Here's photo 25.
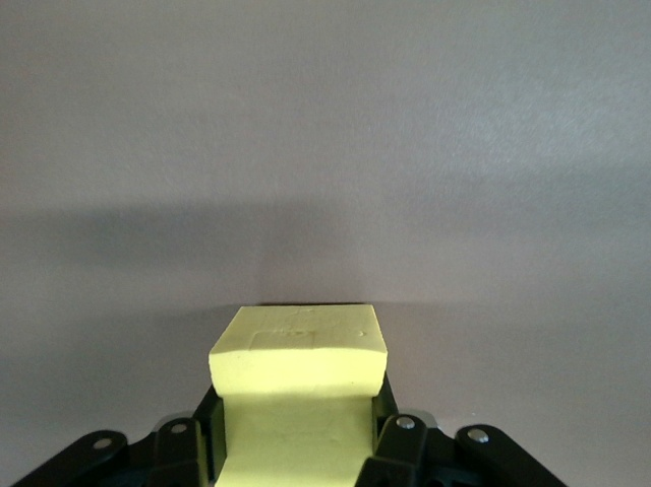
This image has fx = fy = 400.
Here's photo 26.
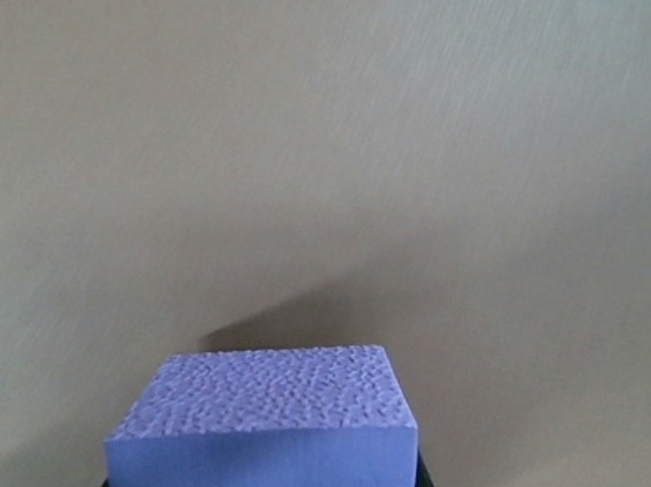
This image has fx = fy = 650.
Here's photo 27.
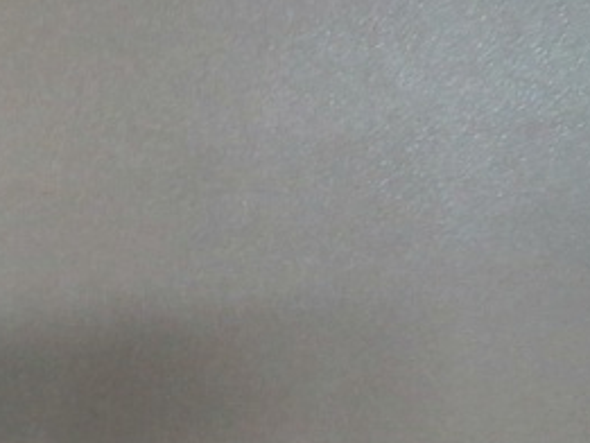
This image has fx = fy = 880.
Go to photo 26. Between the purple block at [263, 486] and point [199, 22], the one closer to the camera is the purple block at [263, 486].
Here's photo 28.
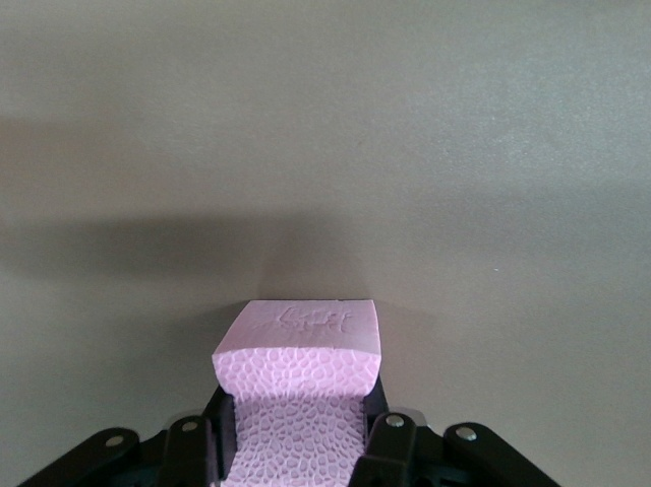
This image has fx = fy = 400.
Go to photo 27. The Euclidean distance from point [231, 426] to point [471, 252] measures 6.5 centimeters.
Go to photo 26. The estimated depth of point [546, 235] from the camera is 18.7 centimeters.
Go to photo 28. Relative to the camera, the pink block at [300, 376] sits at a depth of 13.1 centimeters.
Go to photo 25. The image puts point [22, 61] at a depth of 18.2 centimeters.
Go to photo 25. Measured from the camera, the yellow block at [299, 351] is 12.8 centimeters away.
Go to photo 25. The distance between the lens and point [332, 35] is 17.5 centimeters.
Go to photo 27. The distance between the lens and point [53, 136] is 19.0 centimeters.
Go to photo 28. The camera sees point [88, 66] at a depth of 18.4 centimeters.
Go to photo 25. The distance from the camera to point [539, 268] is 18.7 centimeters.
